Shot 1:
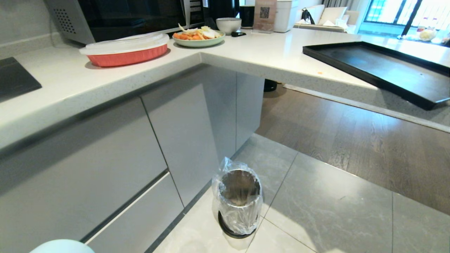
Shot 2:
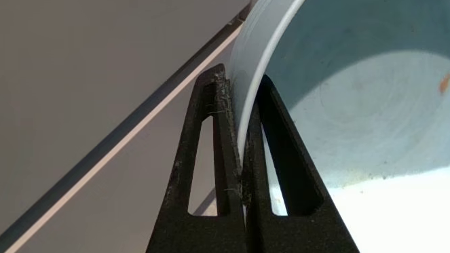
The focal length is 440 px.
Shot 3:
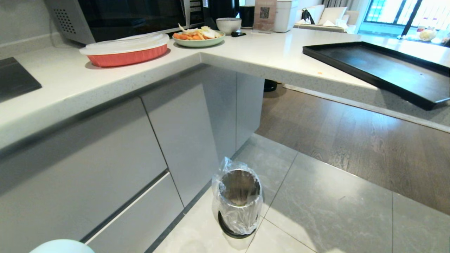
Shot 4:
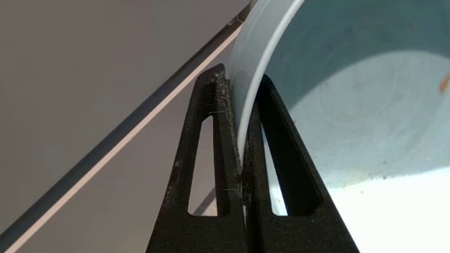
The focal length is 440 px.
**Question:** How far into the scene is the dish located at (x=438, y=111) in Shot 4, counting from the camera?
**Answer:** 23 cm.

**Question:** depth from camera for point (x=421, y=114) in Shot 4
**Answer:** 23 cm.

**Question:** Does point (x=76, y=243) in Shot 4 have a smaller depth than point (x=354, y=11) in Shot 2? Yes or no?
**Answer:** No.

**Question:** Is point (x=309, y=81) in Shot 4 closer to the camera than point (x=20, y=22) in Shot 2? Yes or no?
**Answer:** Yes.

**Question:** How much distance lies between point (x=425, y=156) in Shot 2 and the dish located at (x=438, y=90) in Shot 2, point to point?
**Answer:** 3 cm.

